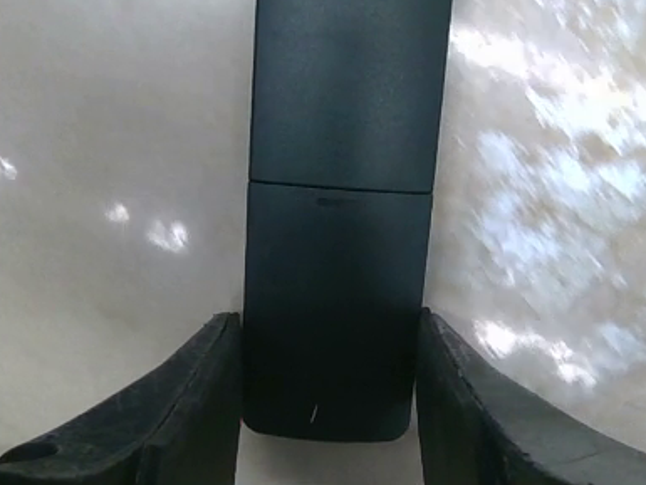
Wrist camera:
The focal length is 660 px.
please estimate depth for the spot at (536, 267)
Maybe 0.147 m.
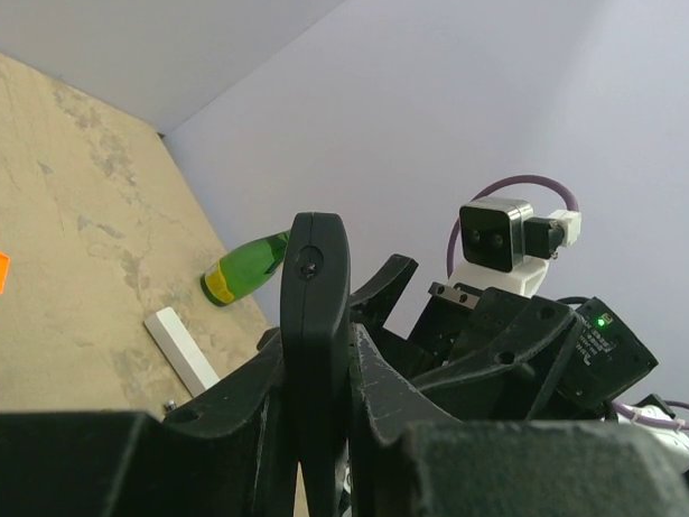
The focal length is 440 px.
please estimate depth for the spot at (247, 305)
Maybe 0.754 m.
